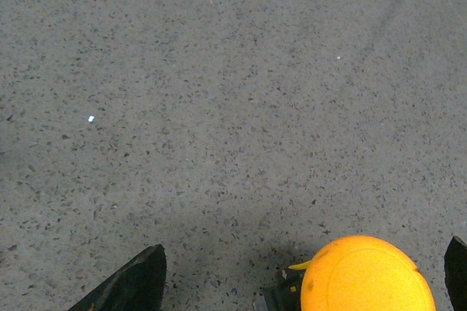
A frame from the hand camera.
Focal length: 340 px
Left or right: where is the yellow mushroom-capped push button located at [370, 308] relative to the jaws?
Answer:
Right.
